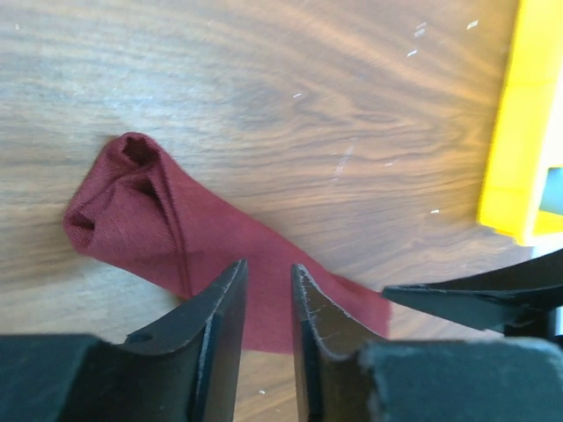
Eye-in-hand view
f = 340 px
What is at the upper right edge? It is a bright yellow object with straight edges, only partly in view.
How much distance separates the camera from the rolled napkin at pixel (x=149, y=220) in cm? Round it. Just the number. 17
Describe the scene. A dark pink, folded cloth lies on a brown wooden surface marked with small pale specks. Black gripper fingers reach in from the bottom, and another black, pointed object comes in from the right. Part of a bright yellow object shows at the upper right.
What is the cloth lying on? The cloth is lying on a brown wood-grain surface.
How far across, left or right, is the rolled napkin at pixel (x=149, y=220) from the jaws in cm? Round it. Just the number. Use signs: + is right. -6
